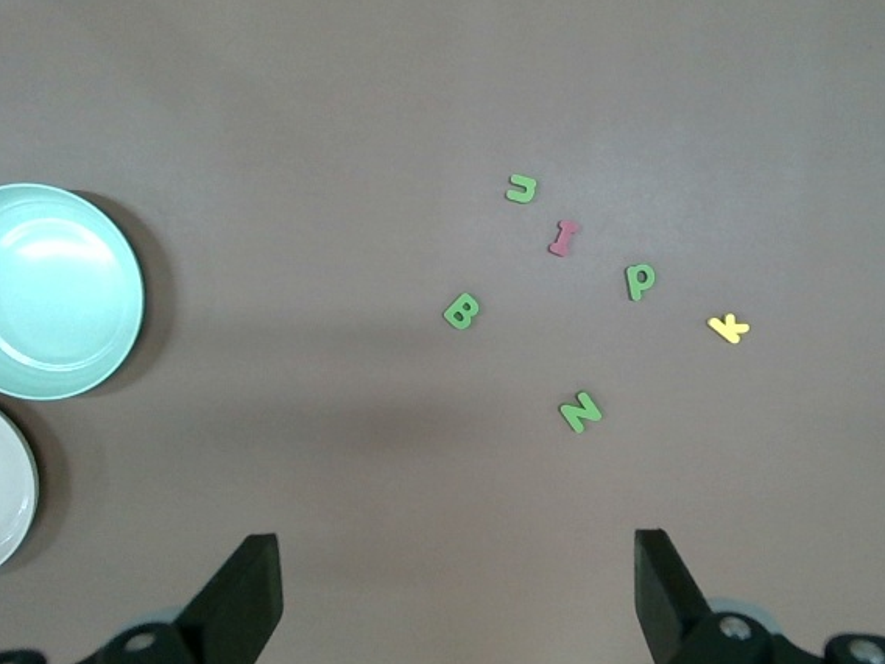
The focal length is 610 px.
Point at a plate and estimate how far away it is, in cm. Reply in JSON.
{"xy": [70, 298], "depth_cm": 56.7}
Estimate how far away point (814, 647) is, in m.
0.601
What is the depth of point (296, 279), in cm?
57.0
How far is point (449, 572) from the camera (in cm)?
59.6
